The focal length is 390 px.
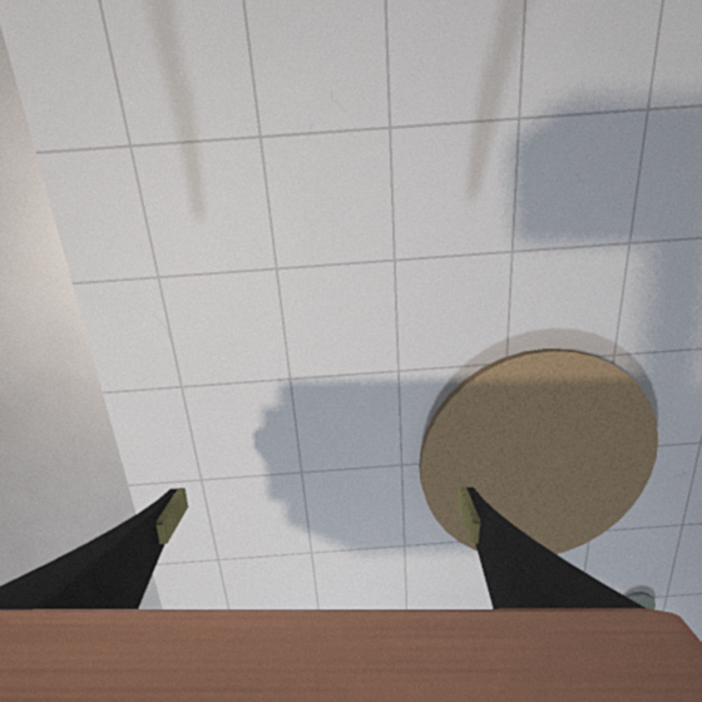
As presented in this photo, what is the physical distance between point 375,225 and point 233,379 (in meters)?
0.079

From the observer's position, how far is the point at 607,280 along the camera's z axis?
0.145 metres

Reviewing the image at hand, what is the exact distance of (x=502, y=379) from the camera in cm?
15.1

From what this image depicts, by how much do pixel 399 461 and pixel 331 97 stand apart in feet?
0.449

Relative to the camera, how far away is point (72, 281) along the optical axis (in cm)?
14.0

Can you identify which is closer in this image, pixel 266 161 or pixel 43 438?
pixel 266 161

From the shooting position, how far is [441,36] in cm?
12.1

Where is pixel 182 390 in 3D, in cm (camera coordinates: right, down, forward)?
(-6.6, 1.5, 15.4)

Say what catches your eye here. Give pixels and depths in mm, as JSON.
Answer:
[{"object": "coaster", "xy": [542, 446], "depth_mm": 160}]

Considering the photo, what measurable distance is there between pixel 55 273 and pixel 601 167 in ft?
0.637

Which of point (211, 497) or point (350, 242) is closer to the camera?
point (350, 242)

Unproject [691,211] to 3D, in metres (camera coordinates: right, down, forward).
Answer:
(0.120, -0.049, 0.138)

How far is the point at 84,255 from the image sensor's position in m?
0.138

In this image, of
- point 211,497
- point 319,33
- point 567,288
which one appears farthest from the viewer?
point 211,497

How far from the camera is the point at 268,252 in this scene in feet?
0.456

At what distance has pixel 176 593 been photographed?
0.183 meters

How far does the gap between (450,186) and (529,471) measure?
0.118 m

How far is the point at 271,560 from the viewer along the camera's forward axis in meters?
0.179
